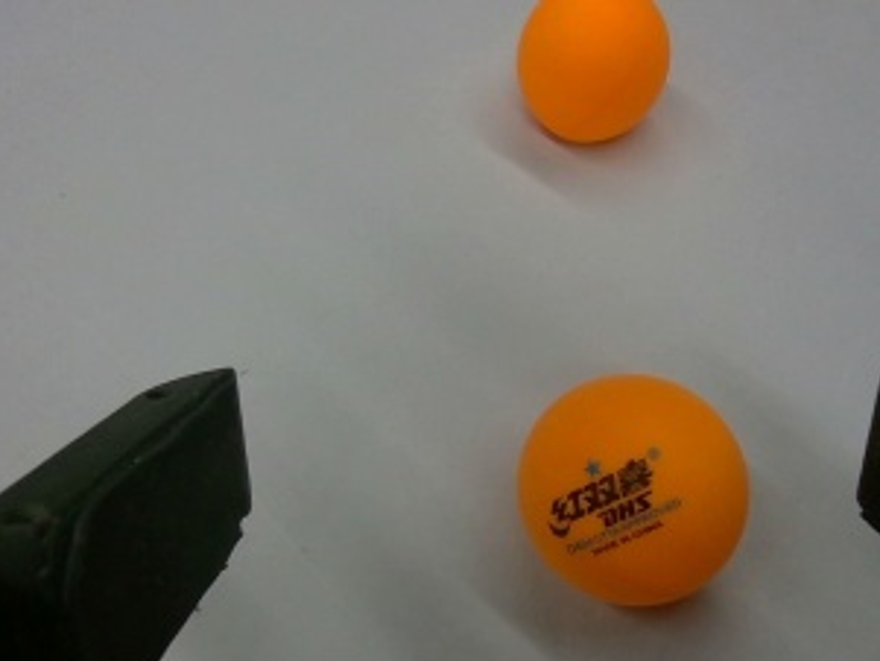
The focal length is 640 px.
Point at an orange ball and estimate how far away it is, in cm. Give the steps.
Position in the image: (597, 45)
Opposite edges: (518, 71), (668, 71)
Apparent size = 668 - 518 = 150 px
Real size ≈ 3.8 cm
Depth = focal length · real size / apparent size = 640 · 3.8 / 150 = 16.2 cm
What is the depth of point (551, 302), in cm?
15.5
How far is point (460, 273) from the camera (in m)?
0.158
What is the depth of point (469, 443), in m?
0.137
